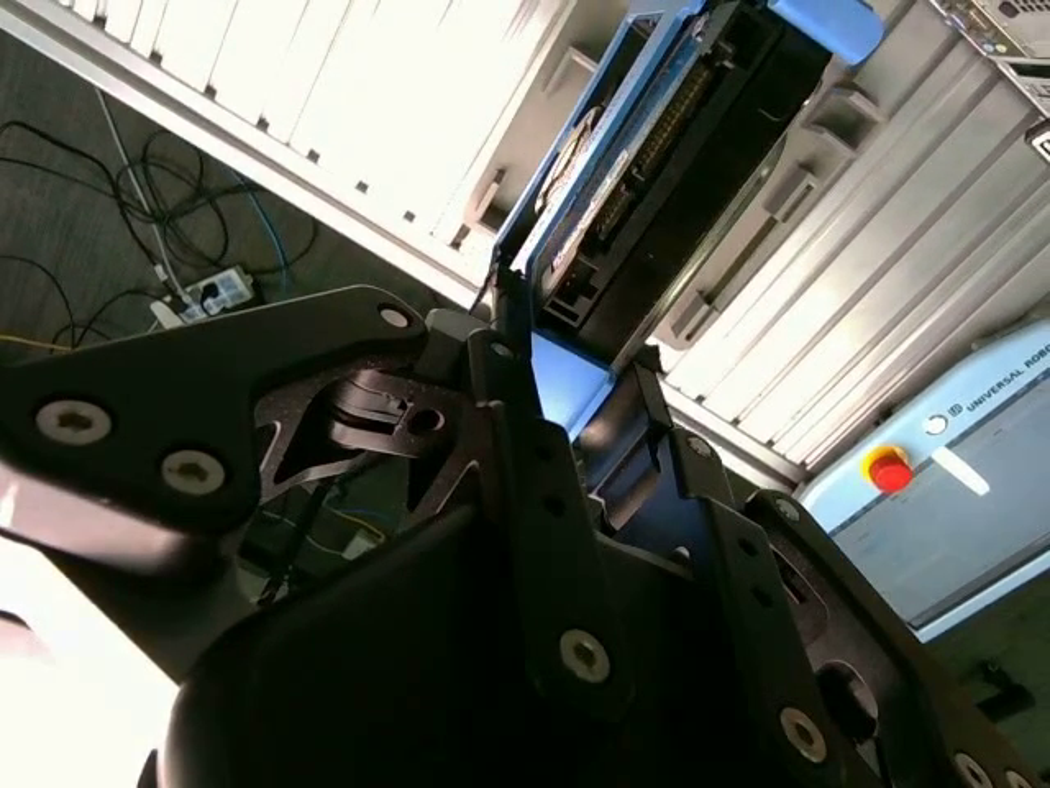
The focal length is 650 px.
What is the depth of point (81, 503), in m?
0.061
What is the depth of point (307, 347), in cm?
9.2
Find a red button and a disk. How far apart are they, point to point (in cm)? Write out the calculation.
Red button: at (888, 471), depth ≈ 51.4 cm
Disk: at (657, 181), depth ≈ 13.2 cm
Gap across the image ≈ 28.6 cm
Depth gap = 51.4 - 13.2 = 38.2 cm
Straight-line distance = sqrt(gap across the image^2 + depth gap^2) = sqrt(28.6^2 + 38.2^2) = 47.7 cm
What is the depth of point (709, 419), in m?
0.561
